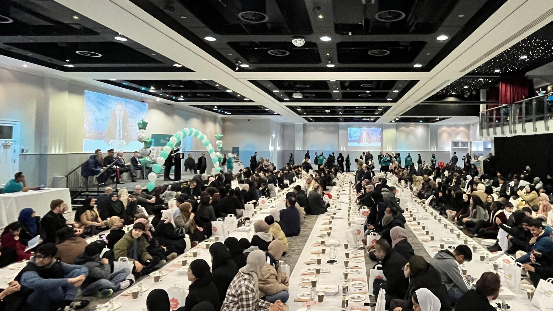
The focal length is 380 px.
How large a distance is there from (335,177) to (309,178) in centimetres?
818

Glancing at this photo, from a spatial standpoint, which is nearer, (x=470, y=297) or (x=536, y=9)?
(x=470, y=297)

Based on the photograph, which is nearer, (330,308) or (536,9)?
(330,308)

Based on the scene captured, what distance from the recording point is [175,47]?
876 cm

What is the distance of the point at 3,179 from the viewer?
11567mm

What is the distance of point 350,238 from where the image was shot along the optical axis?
6.52 m

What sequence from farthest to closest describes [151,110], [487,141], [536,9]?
[487,141] > [151,110] > [536,9]

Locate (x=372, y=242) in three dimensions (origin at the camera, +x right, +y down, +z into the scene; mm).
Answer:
(1687, 1507, 6305)

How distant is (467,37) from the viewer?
7.21 meters

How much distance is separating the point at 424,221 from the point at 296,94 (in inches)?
348

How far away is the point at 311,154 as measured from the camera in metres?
32.4

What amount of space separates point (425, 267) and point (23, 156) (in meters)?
12.2

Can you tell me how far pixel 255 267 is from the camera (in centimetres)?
399

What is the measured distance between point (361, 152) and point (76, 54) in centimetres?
2368

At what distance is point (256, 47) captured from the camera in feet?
31.8

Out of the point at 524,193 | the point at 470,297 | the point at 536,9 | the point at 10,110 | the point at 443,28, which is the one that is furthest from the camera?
the point at 10,110

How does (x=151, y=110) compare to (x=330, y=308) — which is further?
(x=151, y=110)

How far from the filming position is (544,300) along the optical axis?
11.2ft

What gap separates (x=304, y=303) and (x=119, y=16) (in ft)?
18.1

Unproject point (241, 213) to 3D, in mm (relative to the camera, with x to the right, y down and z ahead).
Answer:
(-792, 1442, 9521)

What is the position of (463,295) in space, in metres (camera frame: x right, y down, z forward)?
(1.59, 1.19, 2.96)

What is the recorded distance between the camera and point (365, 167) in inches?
716

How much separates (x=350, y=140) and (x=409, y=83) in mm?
18554
